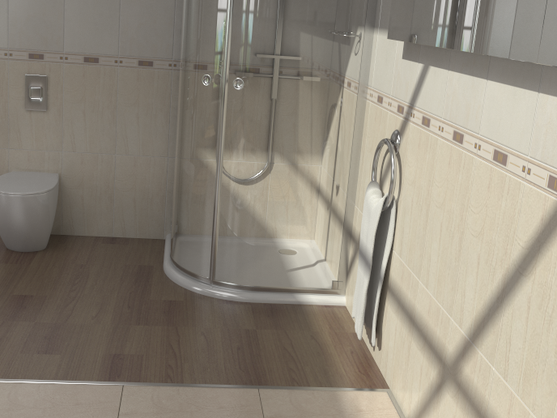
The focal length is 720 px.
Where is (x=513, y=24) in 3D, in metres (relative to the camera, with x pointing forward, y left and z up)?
(1.70, -0.55, 0.43)

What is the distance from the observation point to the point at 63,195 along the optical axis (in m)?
4.13

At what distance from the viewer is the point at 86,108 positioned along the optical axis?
13.2ft

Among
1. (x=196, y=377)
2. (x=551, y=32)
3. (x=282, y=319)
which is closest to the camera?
(x=551, y=32)

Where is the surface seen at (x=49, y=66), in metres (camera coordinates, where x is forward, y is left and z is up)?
(3.92, 1.28, 0.80)

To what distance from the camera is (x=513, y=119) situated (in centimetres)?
187

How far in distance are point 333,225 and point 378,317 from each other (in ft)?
2.01

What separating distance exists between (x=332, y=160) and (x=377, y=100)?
389 millimetres

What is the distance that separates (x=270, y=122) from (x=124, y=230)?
4.58 ft

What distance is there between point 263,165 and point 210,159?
0.87ft

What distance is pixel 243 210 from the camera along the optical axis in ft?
11.2

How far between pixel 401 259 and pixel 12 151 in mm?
2428

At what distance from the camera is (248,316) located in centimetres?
333

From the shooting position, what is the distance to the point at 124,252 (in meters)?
4.01

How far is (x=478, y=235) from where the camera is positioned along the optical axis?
6.76 feet

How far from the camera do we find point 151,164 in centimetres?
415

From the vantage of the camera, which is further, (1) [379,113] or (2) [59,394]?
(1) [379,113]

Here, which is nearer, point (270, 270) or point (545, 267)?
point (545, 267)

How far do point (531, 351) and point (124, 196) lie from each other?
114 inches

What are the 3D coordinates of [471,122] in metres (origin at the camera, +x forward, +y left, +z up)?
(2.13, -0.57, 0.25)

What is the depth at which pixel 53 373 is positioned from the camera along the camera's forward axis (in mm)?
2676

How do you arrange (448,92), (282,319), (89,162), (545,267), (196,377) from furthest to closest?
(89,162) > (282,319) > (196,377) > (448,92) > (545,267)
